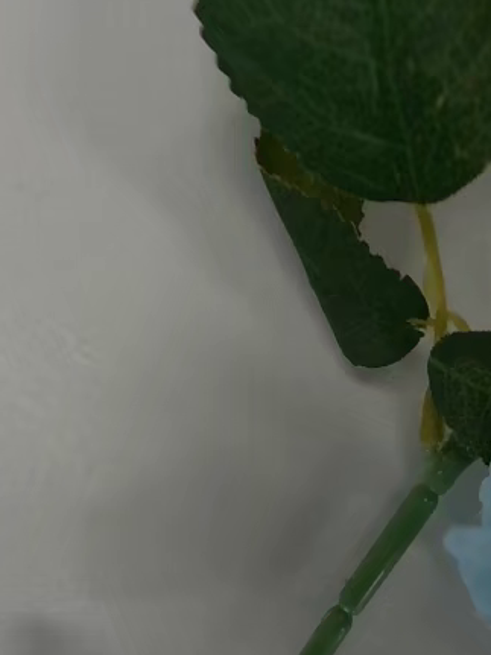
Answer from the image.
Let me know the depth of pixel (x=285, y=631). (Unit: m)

0.13 meters

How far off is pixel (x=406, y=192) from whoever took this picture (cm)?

8 centimeters

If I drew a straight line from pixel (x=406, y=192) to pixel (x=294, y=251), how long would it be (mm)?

38 millimeters

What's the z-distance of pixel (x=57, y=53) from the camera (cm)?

11 centimeters

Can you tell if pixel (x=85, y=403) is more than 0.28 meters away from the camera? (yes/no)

no

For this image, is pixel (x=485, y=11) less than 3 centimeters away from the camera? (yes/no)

no

